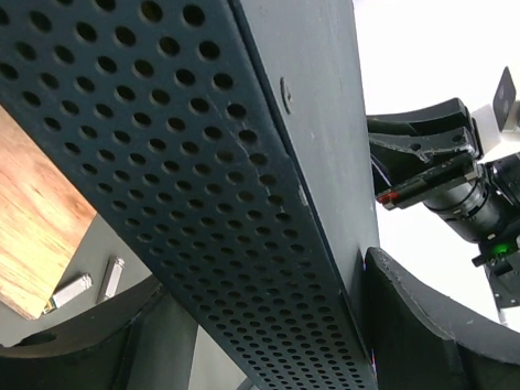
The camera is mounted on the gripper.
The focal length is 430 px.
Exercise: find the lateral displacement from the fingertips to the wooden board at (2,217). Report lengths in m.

0.230 left

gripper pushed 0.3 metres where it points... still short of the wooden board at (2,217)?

no

